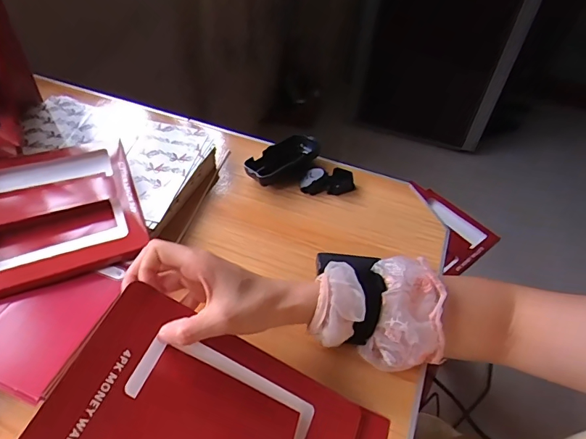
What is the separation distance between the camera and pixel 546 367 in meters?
0.407

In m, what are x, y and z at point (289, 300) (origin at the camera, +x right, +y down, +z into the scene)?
(-0.003, 0.070, 0.376)

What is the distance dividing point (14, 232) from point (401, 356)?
42.0 centimetres

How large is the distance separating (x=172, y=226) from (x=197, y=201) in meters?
0.052

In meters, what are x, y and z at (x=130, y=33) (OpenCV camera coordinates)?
(-0.558, -0.641, 1.510)

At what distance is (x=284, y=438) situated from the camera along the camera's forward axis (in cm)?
35.2

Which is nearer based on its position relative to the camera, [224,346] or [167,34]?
[224,346]

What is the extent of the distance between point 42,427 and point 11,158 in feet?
1.215

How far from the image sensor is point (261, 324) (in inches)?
14.37

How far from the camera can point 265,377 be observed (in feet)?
1.207

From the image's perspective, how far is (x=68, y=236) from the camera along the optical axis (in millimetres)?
487

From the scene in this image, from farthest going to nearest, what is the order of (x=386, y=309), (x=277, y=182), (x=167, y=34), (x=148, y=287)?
(x=167, y=34), (x=277, y=182), (x=386, y=309), (x=148, y=287)

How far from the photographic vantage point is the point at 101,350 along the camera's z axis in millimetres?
329

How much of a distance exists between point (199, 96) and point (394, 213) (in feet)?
4.622

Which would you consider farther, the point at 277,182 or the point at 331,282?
the point at 277,182

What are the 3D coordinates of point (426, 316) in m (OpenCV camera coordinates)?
(0.123, 0.089, 0.401)

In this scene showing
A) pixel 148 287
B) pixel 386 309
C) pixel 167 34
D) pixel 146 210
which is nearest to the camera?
pixel 148 287

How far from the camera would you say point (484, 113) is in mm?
1953

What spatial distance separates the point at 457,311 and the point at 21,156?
0.532 metres

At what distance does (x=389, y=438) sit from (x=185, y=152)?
0.410 m

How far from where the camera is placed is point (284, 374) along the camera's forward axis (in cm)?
37.6

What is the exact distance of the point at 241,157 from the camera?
62.3cm

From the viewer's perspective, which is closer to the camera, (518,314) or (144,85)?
(518,314)
